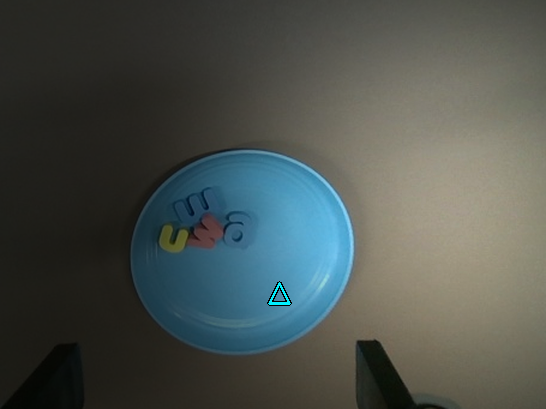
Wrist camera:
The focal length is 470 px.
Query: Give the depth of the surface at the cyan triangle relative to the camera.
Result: 446 mm
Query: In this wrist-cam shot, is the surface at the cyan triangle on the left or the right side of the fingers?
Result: right
